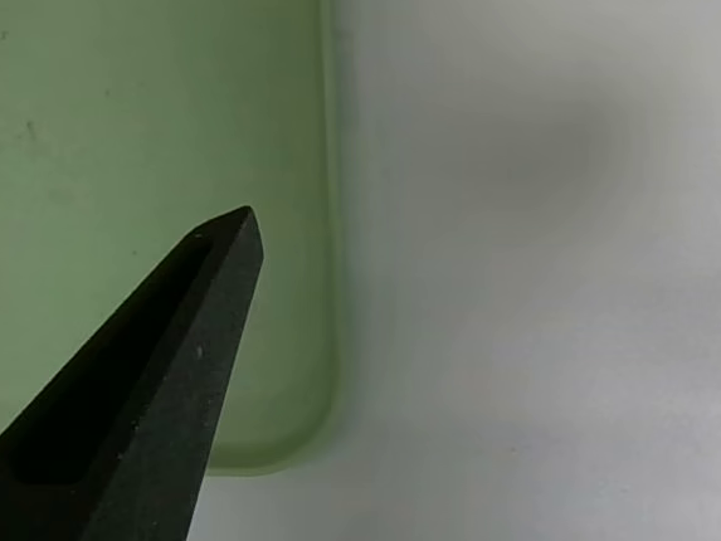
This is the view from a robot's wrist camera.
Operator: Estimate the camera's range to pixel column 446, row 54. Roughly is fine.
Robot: about 27cm
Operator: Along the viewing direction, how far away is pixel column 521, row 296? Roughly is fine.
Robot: about 26cm
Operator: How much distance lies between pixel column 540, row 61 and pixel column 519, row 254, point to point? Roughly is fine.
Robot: about 6cm
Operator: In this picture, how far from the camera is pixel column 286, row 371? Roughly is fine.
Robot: about 28cm
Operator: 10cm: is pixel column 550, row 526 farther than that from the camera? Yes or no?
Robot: yes
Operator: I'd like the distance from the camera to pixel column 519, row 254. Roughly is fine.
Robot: about 26cm
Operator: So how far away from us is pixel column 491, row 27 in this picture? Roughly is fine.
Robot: about 26cm
